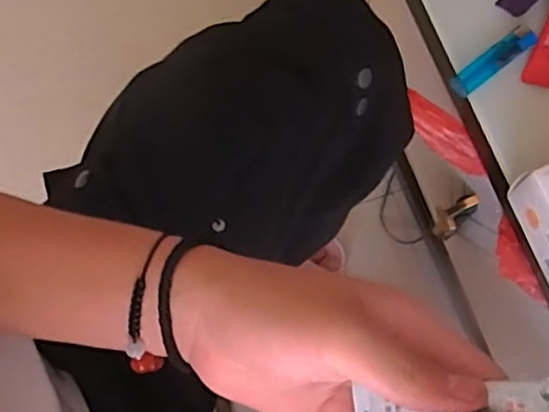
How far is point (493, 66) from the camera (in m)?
0.510
